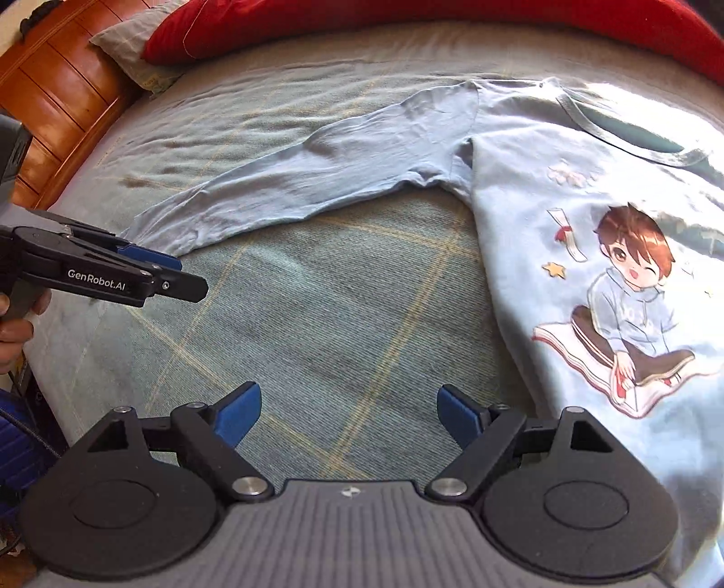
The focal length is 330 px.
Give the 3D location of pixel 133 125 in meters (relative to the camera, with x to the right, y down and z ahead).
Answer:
(-0.515, -0.439, 0.582)

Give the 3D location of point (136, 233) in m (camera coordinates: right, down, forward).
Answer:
(-0.249, -0.090, 0.327)

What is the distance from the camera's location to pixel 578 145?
0.662ft

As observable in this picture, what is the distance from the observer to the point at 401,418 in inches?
6.53

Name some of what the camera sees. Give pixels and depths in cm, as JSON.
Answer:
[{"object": "green plaid bedspread", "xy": [344, 316], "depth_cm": 20.0}, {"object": "armpit", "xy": [435, 178], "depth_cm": 22.3}, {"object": "long-sleeved shirt", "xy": [566, 217], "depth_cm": 18.0}]

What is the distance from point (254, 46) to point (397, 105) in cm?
50.8

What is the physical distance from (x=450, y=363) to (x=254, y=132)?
1.083 feet

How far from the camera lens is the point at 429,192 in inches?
8.77

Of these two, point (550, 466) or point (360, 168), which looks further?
point (360, 168)

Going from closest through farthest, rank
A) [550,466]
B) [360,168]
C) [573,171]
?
[550,466]
[573,171]
[360,168]

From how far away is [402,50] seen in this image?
346 mm

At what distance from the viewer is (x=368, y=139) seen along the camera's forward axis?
0.27 m

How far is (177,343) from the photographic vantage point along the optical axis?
23.4 centimetres

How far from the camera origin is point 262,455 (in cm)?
17.9

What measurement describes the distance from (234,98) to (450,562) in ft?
1.82

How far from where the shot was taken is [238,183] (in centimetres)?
28.8

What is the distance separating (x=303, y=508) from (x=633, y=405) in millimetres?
162

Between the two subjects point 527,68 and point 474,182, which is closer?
point 474,182
